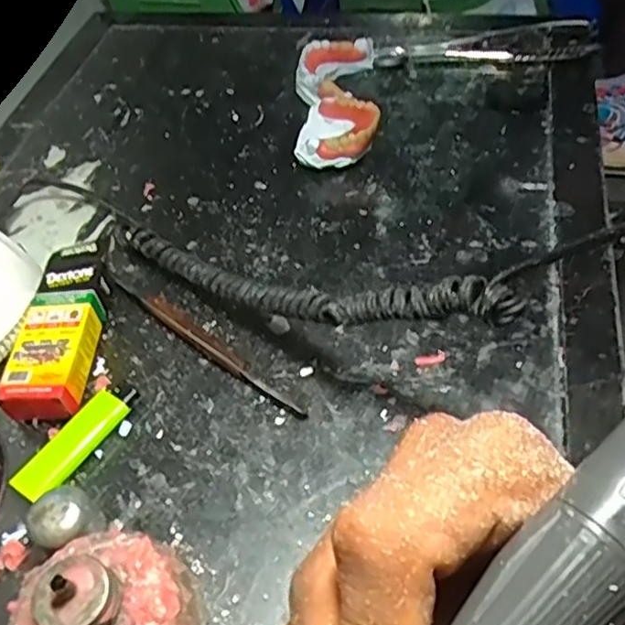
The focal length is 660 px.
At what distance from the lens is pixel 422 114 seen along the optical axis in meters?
0.521

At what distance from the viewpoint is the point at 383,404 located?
1.180 feet

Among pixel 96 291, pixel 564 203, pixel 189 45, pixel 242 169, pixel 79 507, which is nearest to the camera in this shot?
pixel 79 507

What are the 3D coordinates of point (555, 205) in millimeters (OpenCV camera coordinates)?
(164, -72, 445)

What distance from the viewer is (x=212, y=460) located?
0.349 m

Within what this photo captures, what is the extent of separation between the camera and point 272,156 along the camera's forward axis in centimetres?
50.4

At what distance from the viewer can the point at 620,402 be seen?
0.352 m

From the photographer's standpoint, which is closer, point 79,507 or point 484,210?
point 79,507

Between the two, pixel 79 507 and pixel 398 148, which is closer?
pixel 79 507

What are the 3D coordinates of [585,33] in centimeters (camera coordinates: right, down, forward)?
(23.2, -23.8, 56.2)

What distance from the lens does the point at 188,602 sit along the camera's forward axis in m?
0.267

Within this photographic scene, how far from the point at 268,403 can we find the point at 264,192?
0.178 meters

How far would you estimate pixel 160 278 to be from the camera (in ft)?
1.413

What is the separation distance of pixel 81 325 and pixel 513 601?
0.310 metres

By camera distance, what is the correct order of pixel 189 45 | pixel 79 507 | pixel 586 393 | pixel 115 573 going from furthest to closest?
pixel 189 45
pixel 586 393
pixel 79 507
pixel 115 573

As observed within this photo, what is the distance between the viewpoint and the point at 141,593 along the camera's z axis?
256mm

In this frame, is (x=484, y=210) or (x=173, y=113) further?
(x=173, y=113)

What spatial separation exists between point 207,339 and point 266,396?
0.169ft

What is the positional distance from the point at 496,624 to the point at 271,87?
0.510m

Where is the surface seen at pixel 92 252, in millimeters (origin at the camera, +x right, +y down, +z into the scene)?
(-140, -38, 419)

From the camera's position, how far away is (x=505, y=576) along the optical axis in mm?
135

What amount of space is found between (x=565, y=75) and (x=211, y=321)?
36.0cm

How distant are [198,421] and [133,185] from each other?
21.7cm
